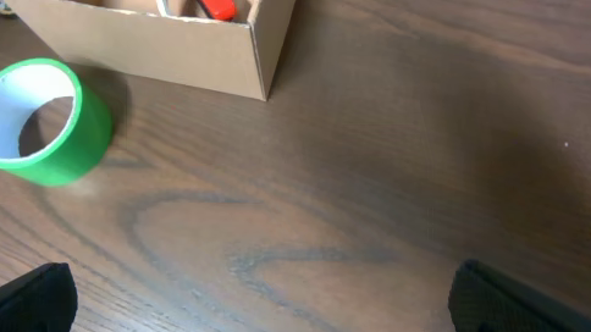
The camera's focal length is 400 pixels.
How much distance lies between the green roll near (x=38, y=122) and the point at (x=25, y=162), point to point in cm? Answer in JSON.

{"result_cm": 7.9}

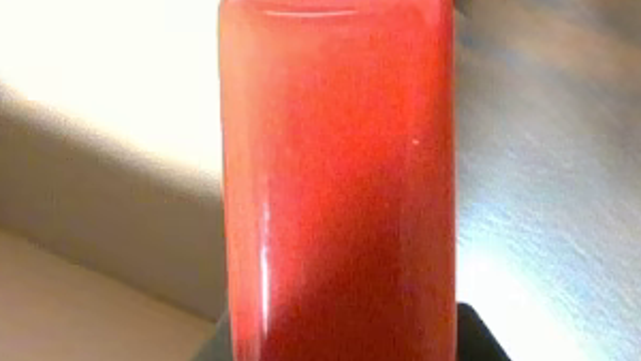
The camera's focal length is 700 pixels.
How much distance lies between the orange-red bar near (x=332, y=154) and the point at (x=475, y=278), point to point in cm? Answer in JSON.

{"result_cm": 18.0}

